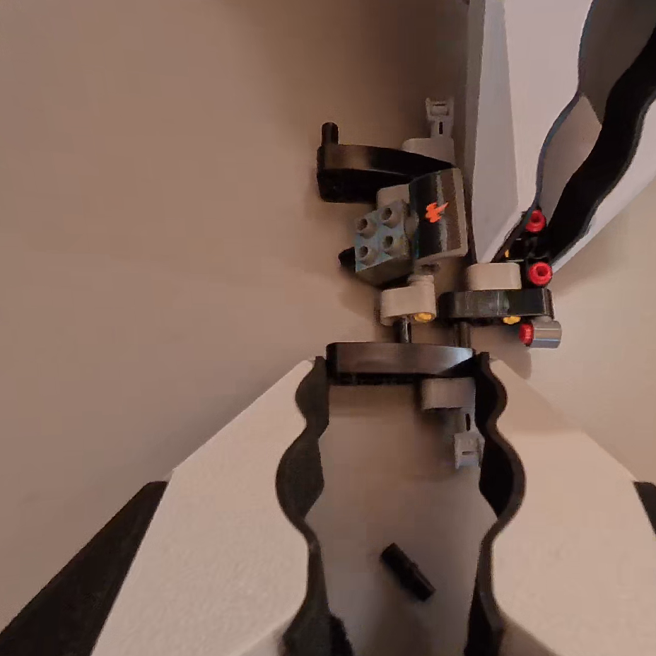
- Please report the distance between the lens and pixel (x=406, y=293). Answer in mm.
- 155 mm
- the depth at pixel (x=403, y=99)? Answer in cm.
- 19.3 cm
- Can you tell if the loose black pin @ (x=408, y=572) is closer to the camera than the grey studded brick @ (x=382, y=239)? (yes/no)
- yes
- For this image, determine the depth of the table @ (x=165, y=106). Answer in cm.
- 18.9 cm
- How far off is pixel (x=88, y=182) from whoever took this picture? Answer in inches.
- 7.0 in
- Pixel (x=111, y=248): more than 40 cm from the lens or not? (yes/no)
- no
